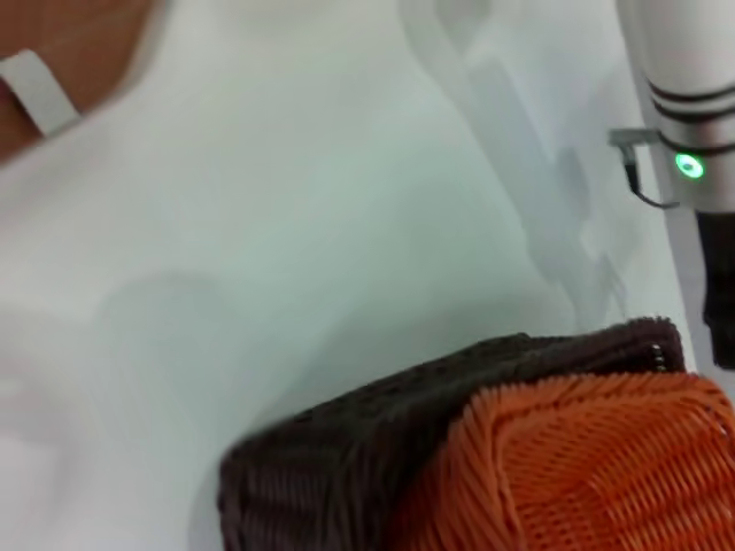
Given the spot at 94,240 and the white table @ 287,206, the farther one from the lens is the white table @ 287,206.
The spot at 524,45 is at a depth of 20 in.
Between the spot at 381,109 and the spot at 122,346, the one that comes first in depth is the spot at 122,346.
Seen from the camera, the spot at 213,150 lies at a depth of 12 in.
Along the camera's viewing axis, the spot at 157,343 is 11 in out.
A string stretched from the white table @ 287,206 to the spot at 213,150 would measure 2 in.
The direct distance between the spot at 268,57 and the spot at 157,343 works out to 5 in.
